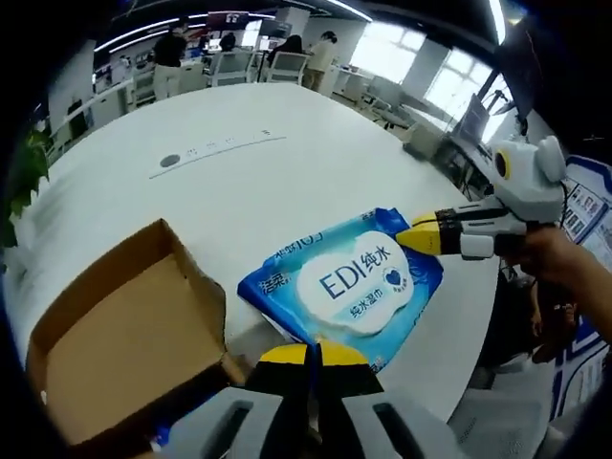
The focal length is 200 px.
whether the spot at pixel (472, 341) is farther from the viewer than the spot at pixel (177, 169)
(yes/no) No.
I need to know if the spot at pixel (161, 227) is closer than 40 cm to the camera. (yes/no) Yes.
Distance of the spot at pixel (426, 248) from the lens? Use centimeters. Estimated at 16.7 cm.
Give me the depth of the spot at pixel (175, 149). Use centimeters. The spot at pixel (175, 149) sits about 29.1 cm away.
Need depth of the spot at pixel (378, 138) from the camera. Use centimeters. Somewhere near 53.8 cm.
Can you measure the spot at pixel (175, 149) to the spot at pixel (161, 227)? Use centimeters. Around 25.0 cm.
